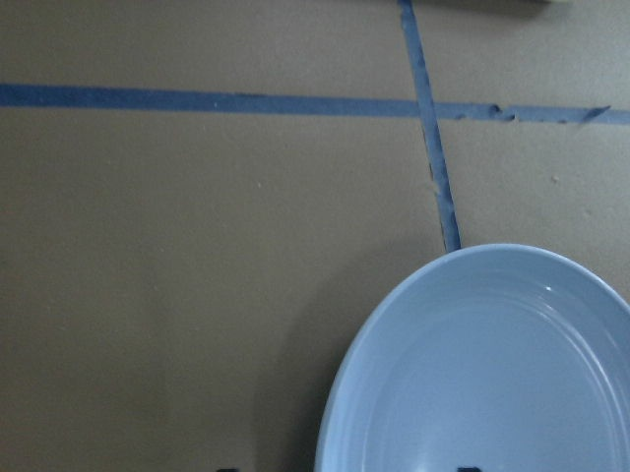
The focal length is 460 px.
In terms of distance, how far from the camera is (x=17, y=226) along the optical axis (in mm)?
171

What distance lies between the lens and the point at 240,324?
0.187m

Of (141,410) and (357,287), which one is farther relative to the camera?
(357,287)

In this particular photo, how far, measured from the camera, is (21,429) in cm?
15.6

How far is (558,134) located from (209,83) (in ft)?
0.656

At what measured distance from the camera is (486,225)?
0.238 m

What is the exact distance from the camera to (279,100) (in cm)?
21.7

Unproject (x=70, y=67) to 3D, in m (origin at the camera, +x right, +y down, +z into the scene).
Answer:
(-0.103, -0.072, 0.192)

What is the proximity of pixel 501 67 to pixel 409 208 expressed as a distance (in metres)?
0.112

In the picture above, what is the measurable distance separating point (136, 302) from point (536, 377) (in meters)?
0.192

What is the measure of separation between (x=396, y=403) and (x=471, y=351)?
0.047 m

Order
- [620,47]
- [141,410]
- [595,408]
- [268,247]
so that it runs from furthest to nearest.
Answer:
1. [620,47]
2. [595,408]
3. [268,247]
4. [141,410]

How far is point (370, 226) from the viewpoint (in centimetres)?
21.5

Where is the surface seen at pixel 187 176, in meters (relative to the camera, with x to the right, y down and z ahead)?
(-0.054, -0.026, 0.193)

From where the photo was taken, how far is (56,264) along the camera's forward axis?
172mm

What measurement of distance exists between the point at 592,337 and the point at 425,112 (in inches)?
5.72

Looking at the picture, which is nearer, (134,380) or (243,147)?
(134,380)

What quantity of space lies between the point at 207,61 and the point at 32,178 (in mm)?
90

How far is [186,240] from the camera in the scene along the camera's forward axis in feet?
0.614

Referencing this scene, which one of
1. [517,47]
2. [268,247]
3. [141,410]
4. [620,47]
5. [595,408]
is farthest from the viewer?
[620,47]

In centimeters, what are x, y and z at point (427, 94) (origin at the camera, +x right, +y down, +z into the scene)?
(6.0, -7.7, 24.4)

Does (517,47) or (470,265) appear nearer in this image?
(470,265)

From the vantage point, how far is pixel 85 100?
19.0cm
